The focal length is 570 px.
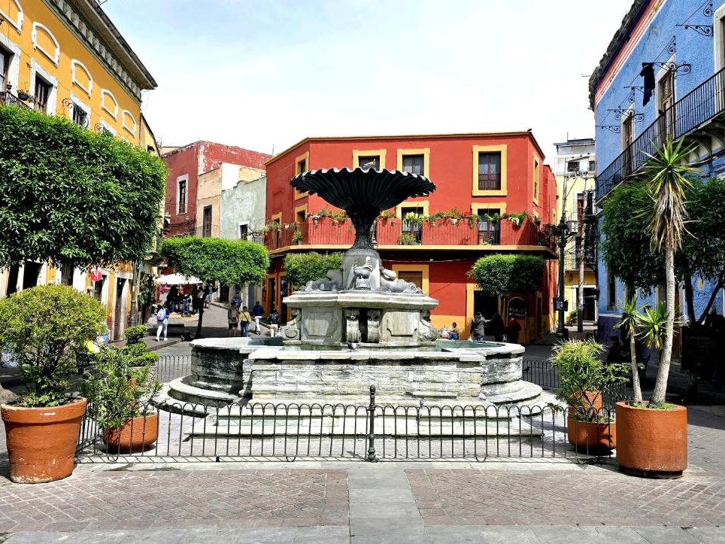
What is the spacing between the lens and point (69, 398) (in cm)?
627

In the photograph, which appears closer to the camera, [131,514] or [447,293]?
[131,514]

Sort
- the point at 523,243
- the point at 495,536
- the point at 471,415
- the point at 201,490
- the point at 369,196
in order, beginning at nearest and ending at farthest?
the point at 495,536 → the point at 201,490 → the point at 471,415 → the point at 369,196 → the point at 523,243

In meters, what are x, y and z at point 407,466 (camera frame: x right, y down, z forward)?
(0.49, 2.12, 6.24)

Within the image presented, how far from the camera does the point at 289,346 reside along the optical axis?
10.4 metres

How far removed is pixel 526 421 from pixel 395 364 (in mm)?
2068

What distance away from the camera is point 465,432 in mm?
7420

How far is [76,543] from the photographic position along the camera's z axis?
423 centimetres

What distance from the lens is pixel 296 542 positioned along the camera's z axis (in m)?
4.27

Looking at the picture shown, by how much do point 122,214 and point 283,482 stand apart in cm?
845

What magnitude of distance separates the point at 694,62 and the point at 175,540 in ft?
58.6

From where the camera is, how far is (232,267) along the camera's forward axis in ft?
82.7

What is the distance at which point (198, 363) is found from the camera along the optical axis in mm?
9848

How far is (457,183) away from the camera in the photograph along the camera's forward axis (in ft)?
94.2

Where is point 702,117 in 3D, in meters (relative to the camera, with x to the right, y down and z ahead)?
(8.80, -3.98, 14.78)

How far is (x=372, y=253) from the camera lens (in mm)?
11008

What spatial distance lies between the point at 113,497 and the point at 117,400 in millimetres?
1468

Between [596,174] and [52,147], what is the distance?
22.3 metres

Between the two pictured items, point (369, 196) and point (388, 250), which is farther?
point (388, 250)

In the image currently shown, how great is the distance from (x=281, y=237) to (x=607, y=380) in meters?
25.5

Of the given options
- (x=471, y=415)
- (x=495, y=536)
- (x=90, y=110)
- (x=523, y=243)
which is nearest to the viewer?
(x=495, y=536)

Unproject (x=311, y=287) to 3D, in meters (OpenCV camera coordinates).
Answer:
(-0.95, 0.28, 10.77)

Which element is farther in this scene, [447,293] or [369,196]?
[447,293]
